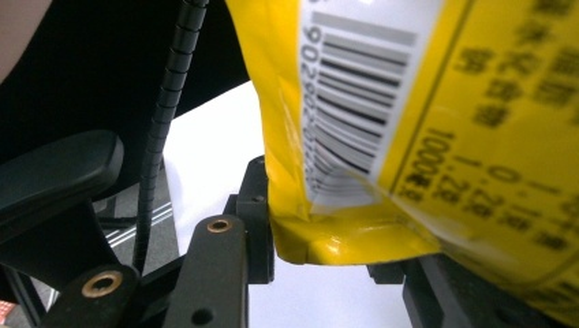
Tell me the distance from the viewpoint to the surface at (260, 220). 8.0 centimetres
Calculate the distance from the surface at (306, 287) to the surface at (189, 309). 15.7 centimetres
So how far away from us is the surface at (40, 174) in this picture? 24.1 centimetres
